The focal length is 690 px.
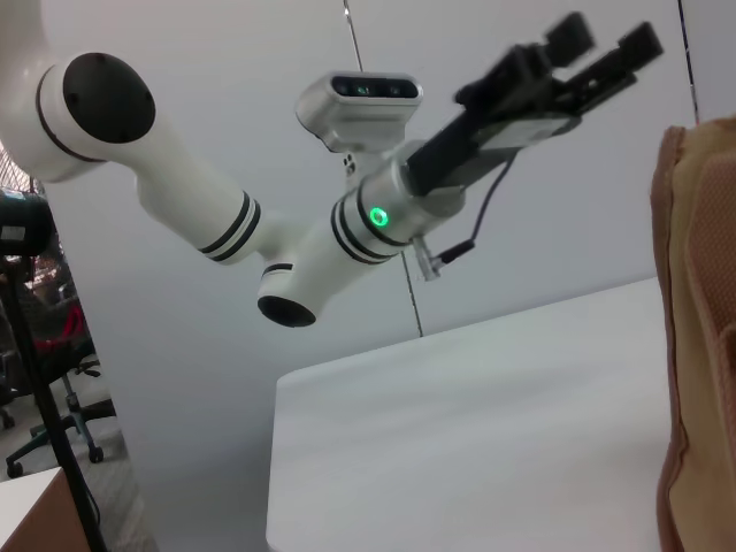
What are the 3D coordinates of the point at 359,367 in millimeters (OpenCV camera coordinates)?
(-20, 106, 820)

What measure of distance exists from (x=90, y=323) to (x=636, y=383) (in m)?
0.62

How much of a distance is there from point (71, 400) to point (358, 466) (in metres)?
2.91

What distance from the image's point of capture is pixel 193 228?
540 millimetres

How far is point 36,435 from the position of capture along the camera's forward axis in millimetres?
3172

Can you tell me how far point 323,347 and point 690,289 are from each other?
0.63m

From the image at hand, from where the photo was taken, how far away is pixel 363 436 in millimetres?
624

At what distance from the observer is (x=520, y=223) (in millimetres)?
880

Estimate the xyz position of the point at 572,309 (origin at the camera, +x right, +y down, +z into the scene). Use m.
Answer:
(0.237, 0.039, 0.843)

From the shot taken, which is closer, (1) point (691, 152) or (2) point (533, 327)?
(1) point (691, 152)

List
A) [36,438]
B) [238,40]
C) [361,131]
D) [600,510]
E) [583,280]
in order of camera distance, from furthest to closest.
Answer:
[36,438], [583,280], [238,40], [361,131], [600,510]

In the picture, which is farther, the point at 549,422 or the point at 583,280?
the point at 583,280

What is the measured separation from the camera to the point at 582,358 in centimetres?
68.0

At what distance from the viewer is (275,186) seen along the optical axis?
32.83 inches

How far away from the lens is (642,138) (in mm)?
882

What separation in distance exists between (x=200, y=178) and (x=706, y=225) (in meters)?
0.37

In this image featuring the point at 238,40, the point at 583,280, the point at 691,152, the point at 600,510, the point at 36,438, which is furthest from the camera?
the point at 36,438

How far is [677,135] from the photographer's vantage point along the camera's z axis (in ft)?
1.03

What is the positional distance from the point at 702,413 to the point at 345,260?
29.6cm

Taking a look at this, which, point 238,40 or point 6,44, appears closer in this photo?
point 6,44

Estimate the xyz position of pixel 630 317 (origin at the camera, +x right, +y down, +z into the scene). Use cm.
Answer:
(27.7, 4.4, 76.3)

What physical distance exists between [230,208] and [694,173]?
355 millimetres

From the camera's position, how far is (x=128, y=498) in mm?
2465
